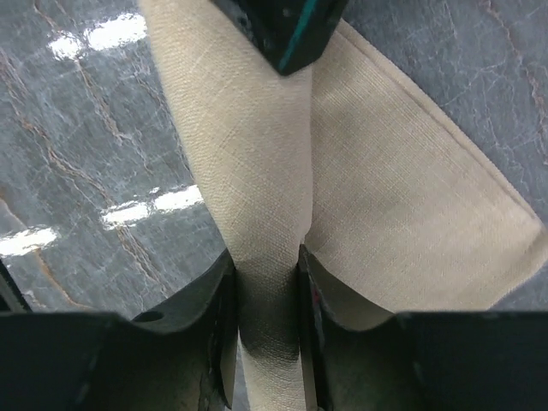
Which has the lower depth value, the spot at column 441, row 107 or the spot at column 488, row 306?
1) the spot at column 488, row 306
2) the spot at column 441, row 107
2
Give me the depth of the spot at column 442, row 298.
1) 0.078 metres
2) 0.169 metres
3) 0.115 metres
2
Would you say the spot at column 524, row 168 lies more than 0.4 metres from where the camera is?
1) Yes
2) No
2
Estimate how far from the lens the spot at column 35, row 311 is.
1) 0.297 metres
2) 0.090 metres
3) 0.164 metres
3
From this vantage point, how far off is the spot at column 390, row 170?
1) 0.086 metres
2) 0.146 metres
2
